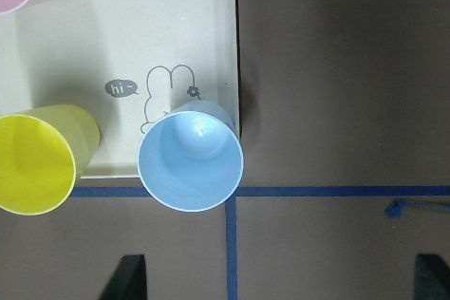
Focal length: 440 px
Prompt: Which way, rightward or leftward in the camera's view, must the yellow cup seen at (25, 160) be slid to knock into the blue cup seen at (191, 160)?
Response: rightward

Prompt: For a person standing opposite the camera and facing it, which side of the yellow cup seen at (25, 160) is the blue cup seen at (191, 160) on from their point of view, right or left?
Response: left

